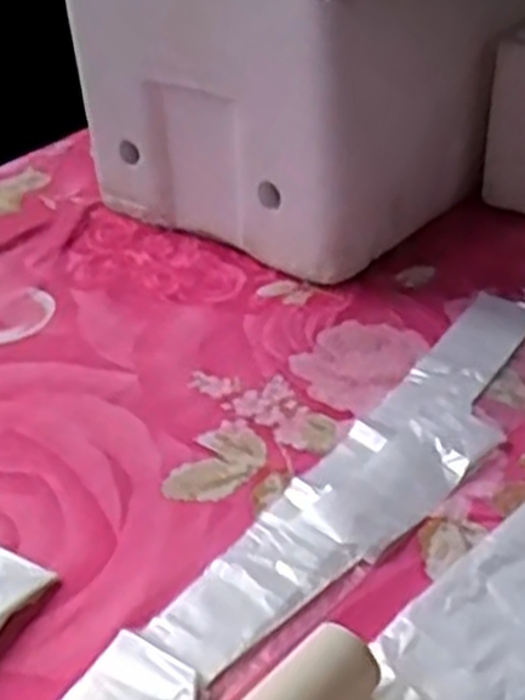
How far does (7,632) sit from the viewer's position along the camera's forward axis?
0.486 m

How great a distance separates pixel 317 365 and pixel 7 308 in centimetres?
25.9

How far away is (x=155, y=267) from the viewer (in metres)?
0.802

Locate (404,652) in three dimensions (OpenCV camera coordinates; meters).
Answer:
(0.072, 0.153, 0.462)

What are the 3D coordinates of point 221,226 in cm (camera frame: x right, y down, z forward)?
(-3.5, -10.5, 80.4)

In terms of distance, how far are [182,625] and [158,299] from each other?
1.103 feet

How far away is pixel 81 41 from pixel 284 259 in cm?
24.7

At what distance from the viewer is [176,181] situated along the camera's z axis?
0.815m

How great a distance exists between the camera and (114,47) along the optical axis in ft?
2.528

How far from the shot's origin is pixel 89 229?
860 millimetres

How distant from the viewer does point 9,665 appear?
1.537 ft

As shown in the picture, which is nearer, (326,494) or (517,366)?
(326,494)

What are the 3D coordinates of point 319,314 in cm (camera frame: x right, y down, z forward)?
(4.4, -2.7, 72.4)

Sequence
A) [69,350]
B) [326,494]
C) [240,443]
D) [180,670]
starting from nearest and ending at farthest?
[180,670] < [326,494] < [240,443] < [69,350]

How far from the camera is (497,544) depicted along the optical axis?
51.5cm

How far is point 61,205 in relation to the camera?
35.44 inches

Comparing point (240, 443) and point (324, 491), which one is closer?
point (324, 491)

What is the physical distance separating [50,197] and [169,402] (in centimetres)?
35.3

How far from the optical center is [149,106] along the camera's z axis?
0.788 meters

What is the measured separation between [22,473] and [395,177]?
388 mm

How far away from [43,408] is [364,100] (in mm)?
330

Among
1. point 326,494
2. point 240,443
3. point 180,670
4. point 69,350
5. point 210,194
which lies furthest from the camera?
point 210,194

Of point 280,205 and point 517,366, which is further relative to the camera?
point 280,205
